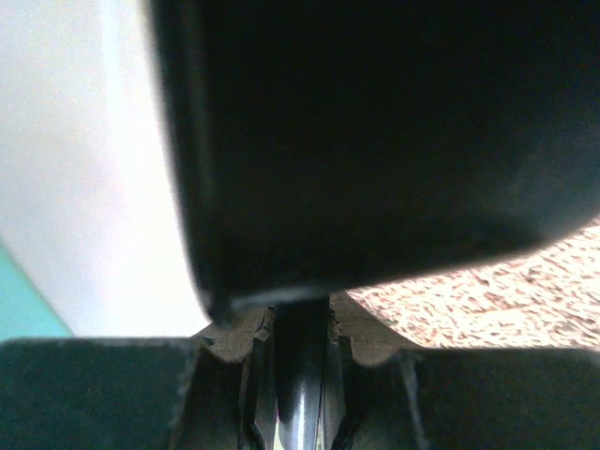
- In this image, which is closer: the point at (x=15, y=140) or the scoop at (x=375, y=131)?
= scoop at (x=375, y=131)
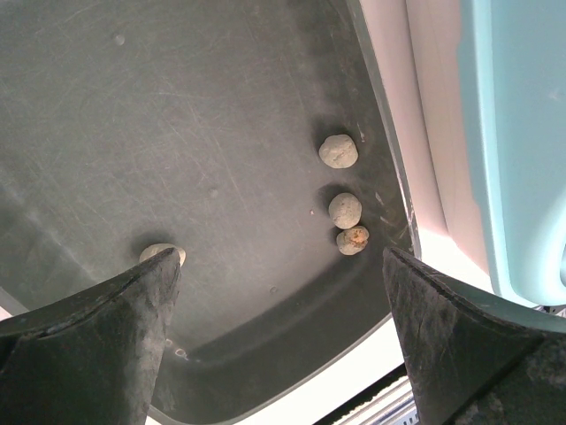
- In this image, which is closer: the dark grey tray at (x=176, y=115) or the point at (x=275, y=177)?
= dark grey tray at (x=176, y=115)
